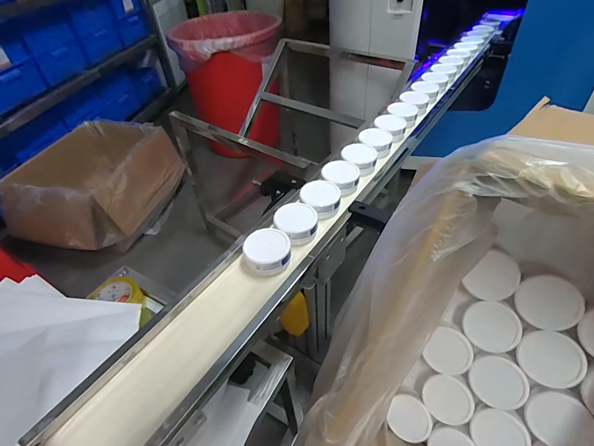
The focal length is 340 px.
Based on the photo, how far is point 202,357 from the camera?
444 millimetres

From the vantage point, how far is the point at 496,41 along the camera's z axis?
1244 mm

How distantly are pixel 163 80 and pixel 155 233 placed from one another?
4.164 feet

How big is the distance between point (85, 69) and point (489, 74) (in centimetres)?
179.2

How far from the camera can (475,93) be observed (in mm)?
1345

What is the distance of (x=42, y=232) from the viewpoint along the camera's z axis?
1196 mm

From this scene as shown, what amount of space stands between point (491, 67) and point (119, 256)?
5.435 feet

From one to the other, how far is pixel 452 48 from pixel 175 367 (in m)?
1.249

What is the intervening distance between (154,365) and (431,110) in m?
0.832

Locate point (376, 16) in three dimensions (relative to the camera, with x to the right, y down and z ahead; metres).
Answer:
(0.269, -0.699, 1.139)

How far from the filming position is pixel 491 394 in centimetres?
50.2

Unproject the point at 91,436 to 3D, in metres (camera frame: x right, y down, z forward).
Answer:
(-0.243, 0.251, 0.396)

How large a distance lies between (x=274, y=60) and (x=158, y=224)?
0.866m

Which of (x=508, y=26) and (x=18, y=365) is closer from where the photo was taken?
(x=18, y=365)

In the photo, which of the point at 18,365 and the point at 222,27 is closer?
the point at 18,365

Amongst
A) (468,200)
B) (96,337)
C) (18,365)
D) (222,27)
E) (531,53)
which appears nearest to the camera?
(468,200)

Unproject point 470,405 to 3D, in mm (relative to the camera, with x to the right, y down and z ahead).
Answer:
(266, 280, 515)

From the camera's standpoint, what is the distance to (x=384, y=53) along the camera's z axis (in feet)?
3.972

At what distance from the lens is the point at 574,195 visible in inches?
8.94

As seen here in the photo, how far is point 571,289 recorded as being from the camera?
1.466 feet

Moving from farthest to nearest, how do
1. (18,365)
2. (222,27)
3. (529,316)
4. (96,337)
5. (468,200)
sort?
(222,27) → (96,337) → (18,365) → (529,316) → (468,200)

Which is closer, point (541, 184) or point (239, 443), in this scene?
point (541, 184)

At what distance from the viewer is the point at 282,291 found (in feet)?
1.632
